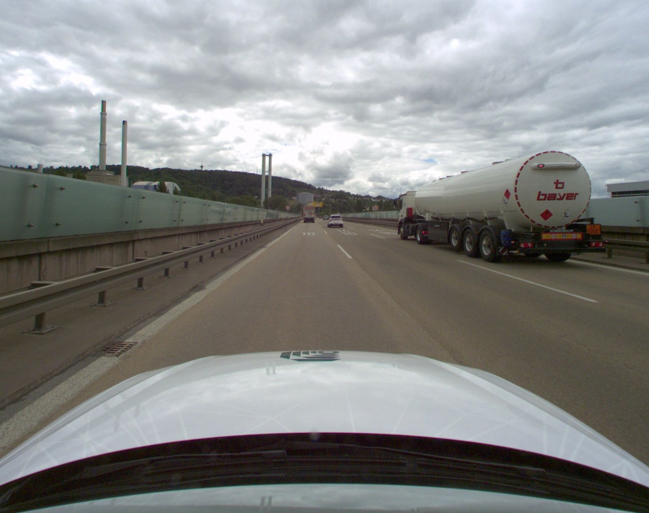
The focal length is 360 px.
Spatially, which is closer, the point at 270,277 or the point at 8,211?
the point at 8,211

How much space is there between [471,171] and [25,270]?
14.3 m

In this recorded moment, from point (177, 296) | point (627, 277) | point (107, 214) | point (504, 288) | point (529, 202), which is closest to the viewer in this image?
point (177, 296)

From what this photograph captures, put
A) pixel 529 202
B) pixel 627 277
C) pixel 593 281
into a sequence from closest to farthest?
pixel 593 281
pixel 627 277
pixel 529 202

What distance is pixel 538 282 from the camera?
8417 mm

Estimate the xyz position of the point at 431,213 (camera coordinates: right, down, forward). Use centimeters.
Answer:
(505, -206, 1725)

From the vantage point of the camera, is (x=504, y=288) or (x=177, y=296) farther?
(x=504, y=288)

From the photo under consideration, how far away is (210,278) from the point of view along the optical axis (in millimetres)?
8893

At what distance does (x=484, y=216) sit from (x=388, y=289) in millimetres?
7130

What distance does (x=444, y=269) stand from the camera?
10.4m

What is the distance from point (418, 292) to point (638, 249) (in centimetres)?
827

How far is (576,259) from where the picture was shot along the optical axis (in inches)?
450

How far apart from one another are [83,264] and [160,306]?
6.72ft

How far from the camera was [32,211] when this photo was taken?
17.2 feet

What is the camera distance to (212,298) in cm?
666

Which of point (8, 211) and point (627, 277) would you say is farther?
point (627, 277)

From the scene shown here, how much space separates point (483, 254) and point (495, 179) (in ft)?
8.33

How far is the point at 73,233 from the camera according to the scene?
20.3 feet

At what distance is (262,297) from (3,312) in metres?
3.93

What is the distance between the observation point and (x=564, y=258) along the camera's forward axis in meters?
11.8

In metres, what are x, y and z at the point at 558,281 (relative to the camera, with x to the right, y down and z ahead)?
(5.23, 0.52, 8.51)

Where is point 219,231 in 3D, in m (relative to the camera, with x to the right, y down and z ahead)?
(-5.05, -1.21, 16.93)

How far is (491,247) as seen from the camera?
11890 millimetres
